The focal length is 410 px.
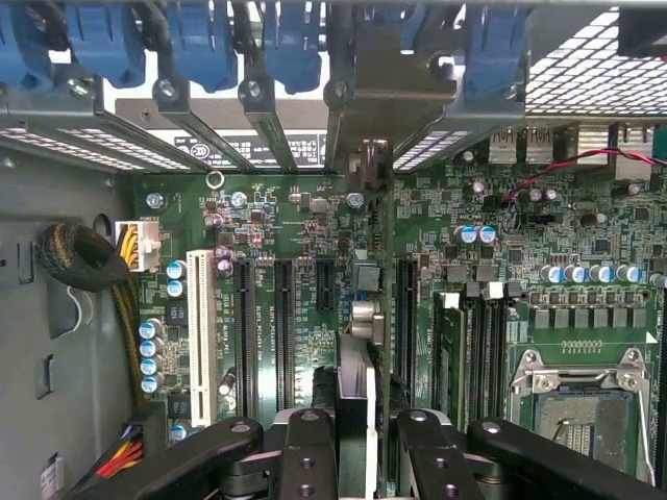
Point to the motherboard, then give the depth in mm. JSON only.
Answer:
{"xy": [293, 230], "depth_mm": 207}

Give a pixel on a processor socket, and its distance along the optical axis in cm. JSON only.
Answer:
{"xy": [573, 407], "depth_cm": 21.5}

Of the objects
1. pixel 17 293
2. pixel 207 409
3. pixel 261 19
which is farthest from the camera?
pixel 207 409

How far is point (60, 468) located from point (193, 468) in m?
0.113

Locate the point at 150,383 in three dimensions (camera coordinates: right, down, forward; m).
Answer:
(-0.090, 0.064, 0.201)

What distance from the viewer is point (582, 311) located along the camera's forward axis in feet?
0.682

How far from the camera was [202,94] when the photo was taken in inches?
3.80

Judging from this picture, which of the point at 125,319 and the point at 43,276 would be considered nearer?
the point at 43,276

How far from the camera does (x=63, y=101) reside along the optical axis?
0.095m

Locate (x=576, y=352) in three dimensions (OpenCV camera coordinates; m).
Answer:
(0.129, 0.052, 0.215)

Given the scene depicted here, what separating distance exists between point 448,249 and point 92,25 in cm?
17.3

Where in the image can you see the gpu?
(360, 345)

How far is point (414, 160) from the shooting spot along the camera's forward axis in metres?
0.167

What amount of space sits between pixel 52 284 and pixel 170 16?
11.9cm

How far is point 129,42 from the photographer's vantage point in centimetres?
8.5

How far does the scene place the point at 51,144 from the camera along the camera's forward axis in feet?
0.424

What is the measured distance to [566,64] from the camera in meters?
0.117

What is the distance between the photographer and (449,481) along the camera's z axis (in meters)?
0.077

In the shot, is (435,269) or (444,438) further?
(435,269)

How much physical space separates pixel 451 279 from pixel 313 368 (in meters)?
0.084
